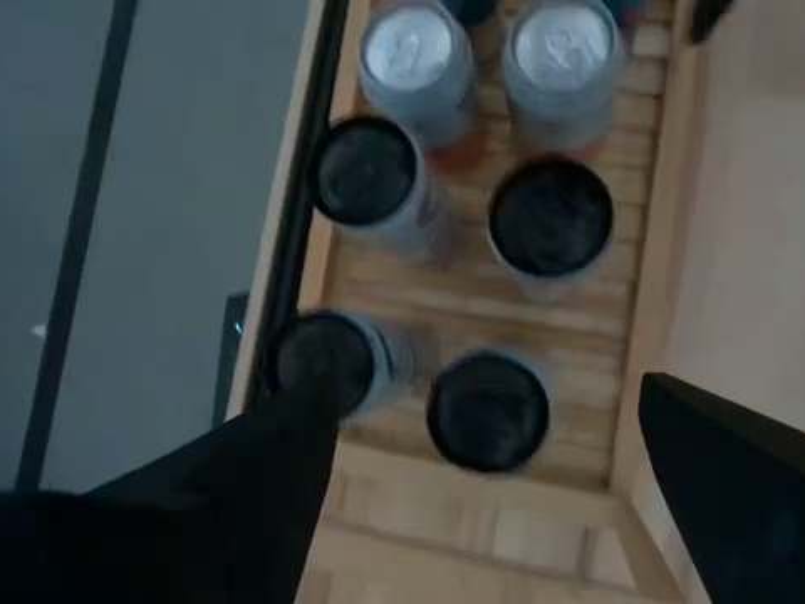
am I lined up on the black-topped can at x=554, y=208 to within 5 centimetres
Yes.
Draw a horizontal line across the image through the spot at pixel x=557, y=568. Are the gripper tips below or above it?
Above.
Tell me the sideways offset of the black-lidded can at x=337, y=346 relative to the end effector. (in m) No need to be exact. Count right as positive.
-0.06
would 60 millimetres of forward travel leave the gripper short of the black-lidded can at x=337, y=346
Yes.
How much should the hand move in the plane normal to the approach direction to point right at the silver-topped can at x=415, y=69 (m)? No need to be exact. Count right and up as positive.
[-0.03, 0.08]
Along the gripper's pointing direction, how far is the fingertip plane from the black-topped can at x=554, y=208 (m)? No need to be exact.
0.14
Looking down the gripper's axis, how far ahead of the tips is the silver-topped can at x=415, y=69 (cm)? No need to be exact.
22
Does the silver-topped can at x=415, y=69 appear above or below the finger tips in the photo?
Above.
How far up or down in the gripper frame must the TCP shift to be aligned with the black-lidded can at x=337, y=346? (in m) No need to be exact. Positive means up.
-0.05
